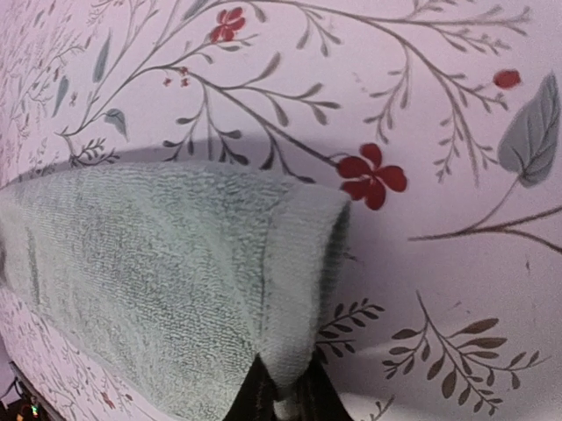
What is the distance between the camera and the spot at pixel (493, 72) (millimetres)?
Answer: I'd estimate 61 mm.
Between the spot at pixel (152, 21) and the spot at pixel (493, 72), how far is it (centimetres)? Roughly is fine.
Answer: About 14 cm.
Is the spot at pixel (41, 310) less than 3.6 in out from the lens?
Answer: no
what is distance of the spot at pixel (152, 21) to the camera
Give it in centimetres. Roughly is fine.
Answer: It's roughly 11 cm from the lens.
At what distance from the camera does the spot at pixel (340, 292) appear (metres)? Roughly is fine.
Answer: I'd say 0.09 m.
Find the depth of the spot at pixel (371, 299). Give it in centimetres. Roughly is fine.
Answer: That's 8 cm.
